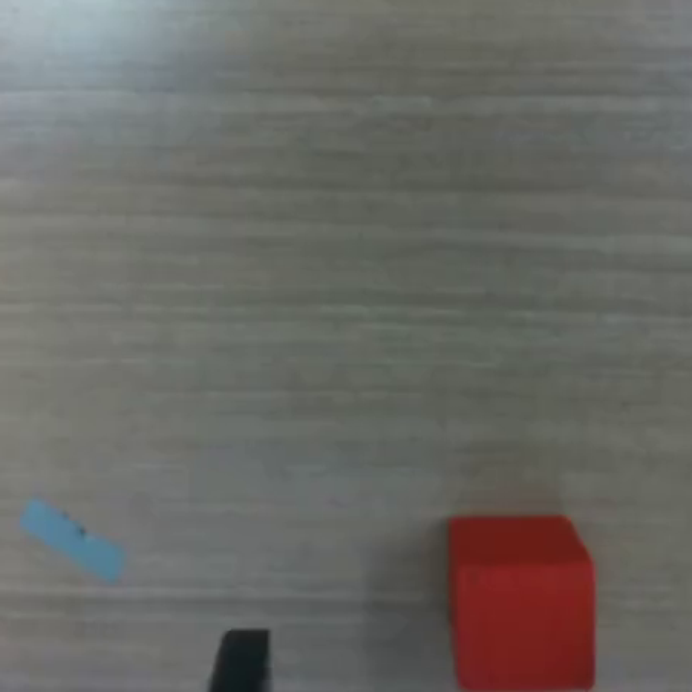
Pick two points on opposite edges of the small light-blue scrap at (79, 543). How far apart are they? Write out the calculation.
Real size ~ 2.4 cm
Edge pixels: (25, 508), (120, 570)
Size in pixels = sqrt((120 - 25)**2 + (570 - 508)**2) = 113 px
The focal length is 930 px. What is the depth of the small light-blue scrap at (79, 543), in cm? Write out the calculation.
Distance = focal length * real size / size in pixels = 930 * 2.4 / 113 = 19.8 cm
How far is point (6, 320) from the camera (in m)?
0.19
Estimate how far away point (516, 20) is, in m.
0.18
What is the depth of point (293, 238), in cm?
18.9
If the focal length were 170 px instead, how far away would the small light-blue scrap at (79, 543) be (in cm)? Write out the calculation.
Distance = focal length * real size / size in pixels = 170 * 2.4 / 113 = 3.6 cm
